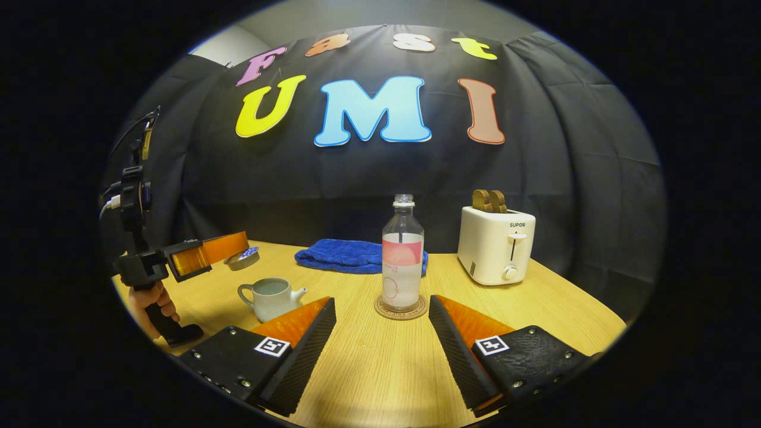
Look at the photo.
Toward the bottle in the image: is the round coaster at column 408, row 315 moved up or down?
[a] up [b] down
a
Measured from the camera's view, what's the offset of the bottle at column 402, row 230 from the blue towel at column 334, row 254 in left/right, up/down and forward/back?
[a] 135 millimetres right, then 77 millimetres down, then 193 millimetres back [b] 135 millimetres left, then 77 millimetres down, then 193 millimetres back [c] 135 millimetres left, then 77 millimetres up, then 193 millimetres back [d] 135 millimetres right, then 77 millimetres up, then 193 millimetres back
d
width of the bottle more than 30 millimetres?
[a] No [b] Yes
b
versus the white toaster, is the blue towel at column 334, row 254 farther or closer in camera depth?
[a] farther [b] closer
a
